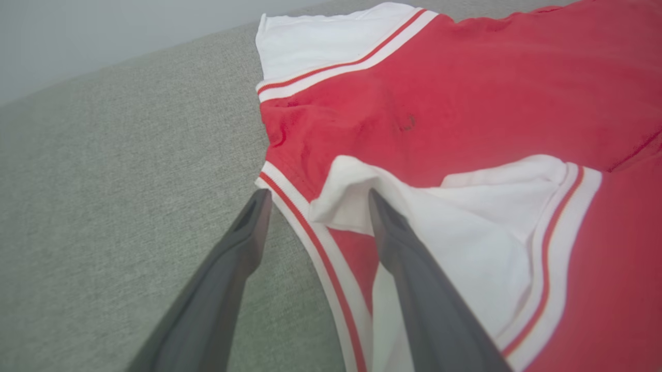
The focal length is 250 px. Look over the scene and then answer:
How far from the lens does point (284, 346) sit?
0.365 feet

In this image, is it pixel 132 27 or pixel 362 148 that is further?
pixel 132 27

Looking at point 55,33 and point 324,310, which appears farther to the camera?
point 55,33

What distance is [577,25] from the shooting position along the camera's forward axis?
0.226 meters

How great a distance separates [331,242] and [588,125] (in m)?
0.193

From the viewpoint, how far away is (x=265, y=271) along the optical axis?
0.127 meters

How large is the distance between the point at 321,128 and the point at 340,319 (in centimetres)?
10.1

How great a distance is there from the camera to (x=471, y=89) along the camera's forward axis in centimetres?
18.5

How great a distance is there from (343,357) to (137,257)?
119 mm

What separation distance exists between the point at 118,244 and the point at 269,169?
9.4 cm

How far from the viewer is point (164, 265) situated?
13.1cm

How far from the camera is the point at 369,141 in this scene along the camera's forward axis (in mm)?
152

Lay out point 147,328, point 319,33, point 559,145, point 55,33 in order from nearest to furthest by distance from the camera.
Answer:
1. point 147,328
2. point 559,145
3. point 319,33
4. point 55,33

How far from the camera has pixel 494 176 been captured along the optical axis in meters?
0.144

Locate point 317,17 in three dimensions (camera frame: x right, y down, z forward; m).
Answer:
(-0.013, -0.162, 0.253)

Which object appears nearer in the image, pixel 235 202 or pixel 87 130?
pixel 235 202

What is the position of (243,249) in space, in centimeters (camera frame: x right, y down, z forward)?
(-2.7, 2.2, 7.8)

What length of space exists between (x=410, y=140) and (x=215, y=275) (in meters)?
0.135

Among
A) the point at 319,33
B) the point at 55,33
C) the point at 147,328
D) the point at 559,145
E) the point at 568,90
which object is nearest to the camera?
the point at 147,328

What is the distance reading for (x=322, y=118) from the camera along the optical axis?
6.02 inches

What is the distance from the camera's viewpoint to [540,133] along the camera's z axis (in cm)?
16.3

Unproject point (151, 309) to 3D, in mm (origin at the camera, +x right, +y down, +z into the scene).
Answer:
(-88, 65, 120)

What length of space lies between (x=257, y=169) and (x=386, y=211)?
0.095 metres
